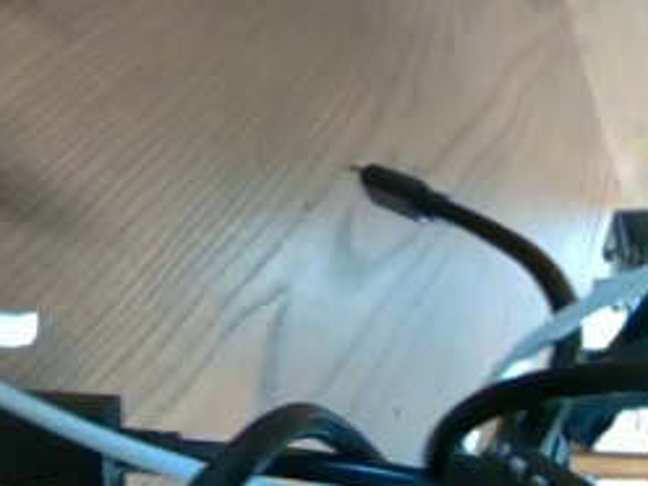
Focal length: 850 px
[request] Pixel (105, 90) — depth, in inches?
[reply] 11.1 in
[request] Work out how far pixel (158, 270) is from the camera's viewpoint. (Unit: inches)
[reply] 11.8 in
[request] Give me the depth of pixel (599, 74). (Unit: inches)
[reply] 32.6 in
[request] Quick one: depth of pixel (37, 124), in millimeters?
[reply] 253 mm
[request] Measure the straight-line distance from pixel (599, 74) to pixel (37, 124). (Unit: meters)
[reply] 0.672 m
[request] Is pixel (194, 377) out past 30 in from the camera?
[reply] nope
